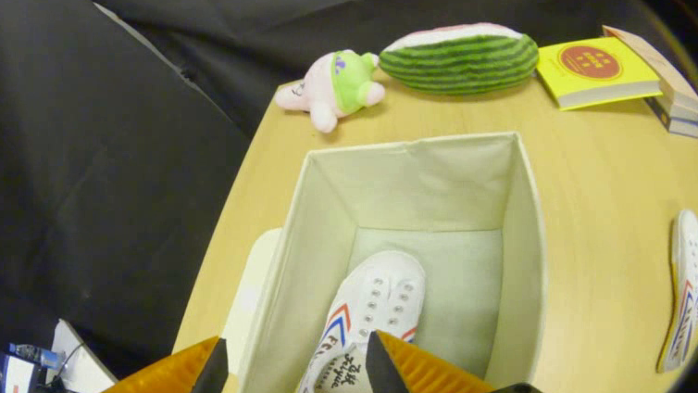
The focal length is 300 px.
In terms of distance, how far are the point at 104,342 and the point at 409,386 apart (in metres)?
0.996

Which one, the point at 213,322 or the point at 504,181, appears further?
the point at 213,322

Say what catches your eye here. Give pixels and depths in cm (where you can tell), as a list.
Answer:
- watermelon-shaped plush (459,58): 41.9 cm
- cream fabric storage box (520,200): 22.8 cm
- white shoe (360,321)
- box lid (247,292): 41.7 cm

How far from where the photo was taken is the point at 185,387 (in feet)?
0.250

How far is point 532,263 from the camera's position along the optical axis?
0.179m

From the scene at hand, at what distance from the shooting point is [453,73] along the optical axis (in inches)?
17.68

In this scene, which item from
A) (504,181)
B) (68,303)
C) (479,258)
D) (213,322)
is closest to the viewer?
(504,181)

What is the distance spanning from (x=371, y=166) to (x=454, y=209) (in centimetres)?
11.1

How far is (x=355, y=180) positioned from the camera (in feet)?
1.025

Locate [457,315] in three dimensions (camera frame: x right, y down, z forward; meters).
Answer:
(0.127, 0.145, 0.291)

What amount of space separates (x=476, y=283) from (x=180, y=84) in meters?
0.883

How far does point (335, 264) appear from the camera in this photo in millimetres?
327

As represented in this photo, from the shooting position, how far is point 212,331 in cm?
38.7

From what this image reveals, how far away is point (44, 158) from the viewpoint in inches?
16.27

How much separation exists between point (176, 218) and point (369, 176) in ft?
2.345

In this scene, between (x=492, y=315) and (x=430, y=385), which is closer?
(x=430, y=385)

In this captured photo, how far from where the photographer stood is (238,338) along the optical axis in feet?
1.204

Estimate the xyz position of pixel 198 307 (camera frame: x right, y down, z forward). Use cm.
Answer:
(-25.1, 21.6, 42.9)
